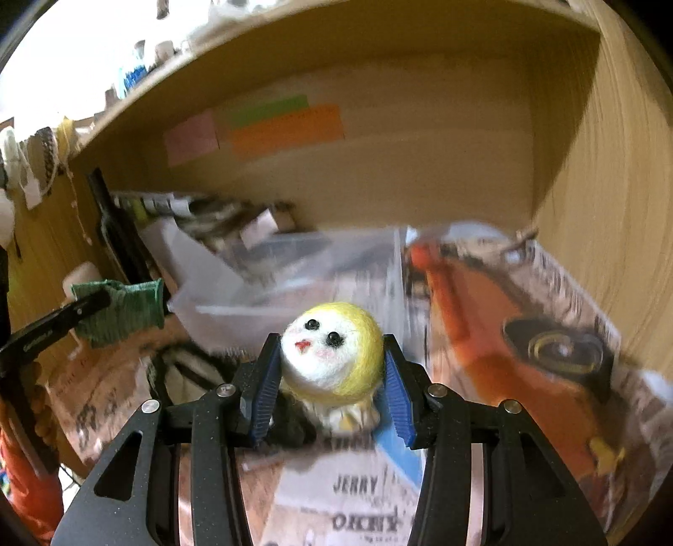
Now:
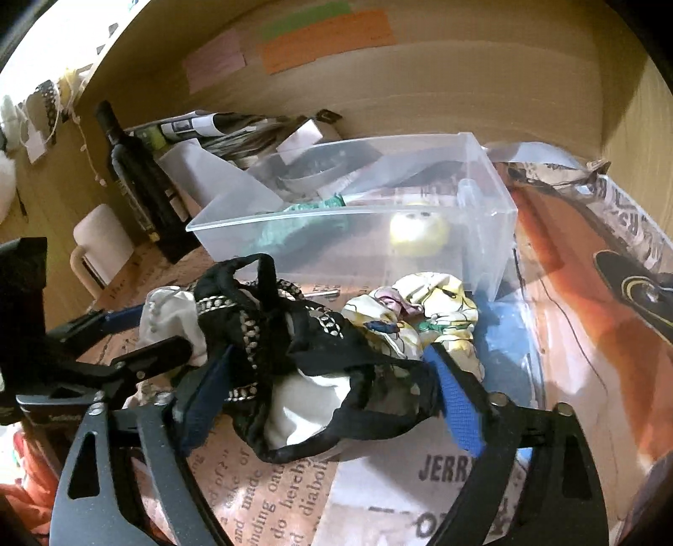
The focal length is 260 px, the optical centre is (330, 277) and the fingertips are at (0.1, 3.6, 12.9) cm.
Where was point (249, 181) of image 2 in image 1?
[217, 264]
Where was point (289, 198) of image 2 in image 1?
[248, 278]
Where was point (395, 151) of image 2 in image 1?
[337, 242]
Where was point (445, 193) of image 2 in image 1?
[377, 277]
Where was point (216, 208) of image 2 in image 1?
[190, 289]
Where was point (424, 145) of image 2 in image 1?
[361, 237]
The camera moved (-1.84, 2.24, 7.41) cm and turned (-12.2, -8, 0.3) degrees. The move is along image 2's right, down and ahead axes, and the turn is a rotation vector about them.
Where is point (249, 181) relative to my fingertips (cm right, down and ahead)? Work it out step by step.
In image 1: (217, 264)
Lens distortion: too large to triangulate
Estimated depth ≈ 28.3 cm
Right of the camera ≈ -9.7 cm
Down from the camera ≈ -11.5 cm
Offset = (right, down, depth) − fingertips = (-9.7, -11.5, 28.3) − (0.1, 3.6, 12.9) = (-9.8, -15.1, 15.4) cm
Between the fingers? no
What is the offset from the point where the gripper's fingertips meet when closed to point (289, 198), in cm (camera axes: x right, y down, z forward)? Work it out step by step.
In image 1: (248, 278)
Lens distortion: too large to triangulate
Estimated depth ≈ 34.7 cm
Right of the camera ≈ -5.8 cm
Down from the camera ≈ -11.2 cm
Offset = (right, down, depth) − fingertips = (-5.8, -11.2, 34.7) − (0.1, 3.6, 12.9) = (-5.9, -14.8, 21.8) cm
Between the fingers? no
